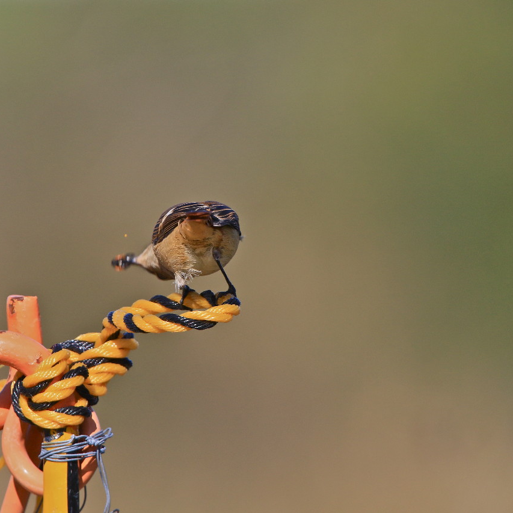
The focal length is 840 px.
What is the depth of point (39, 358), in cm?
44.9
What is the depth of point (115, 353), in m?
0.46
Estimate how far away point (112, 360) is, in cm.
45.8
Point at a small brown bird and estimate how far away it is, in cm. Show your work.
Position in the image: (188, 243)
Edges: (116, 269), (237, 222)
Span in pixels = √((237 - 116)² + (269 - 222)²) = 130 px
Actual span ≈ 8.0 cm
Distance = focal length · actual span / span in pixels = 840 · 8.0 / 130 = 51.7 cm
